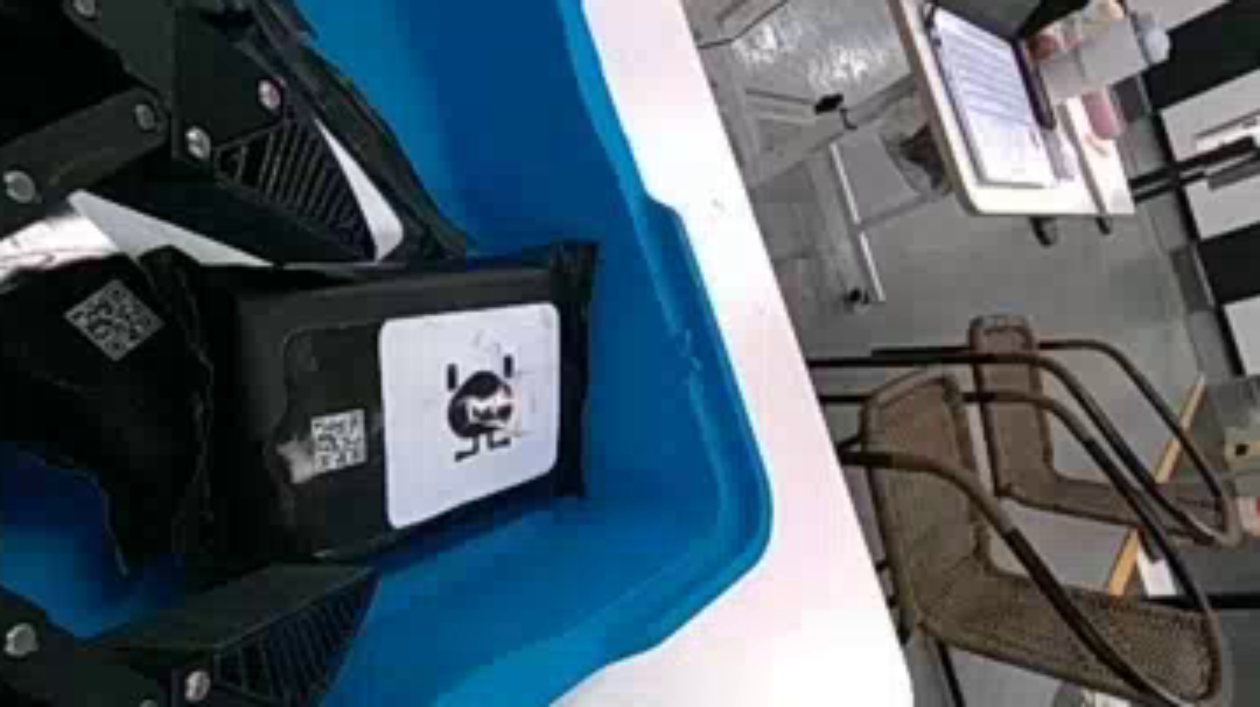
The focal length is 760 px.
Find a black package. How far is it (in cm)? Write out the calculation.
Position in the image: (400, 379)
Edges: (391, 275), (408, 530)
Apparent size = sqrt((408 - 391)**2 + (530 - 275)**2) = 256 px
Real size ~ 6.5 cm
Distance = focal length * real size / apparent size = 760 * 6.5 / 256 = 19.3 cm
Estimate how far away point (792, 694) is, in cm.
36.7
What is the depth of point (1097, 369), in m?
4.05
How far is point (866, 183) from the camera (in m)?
2.39
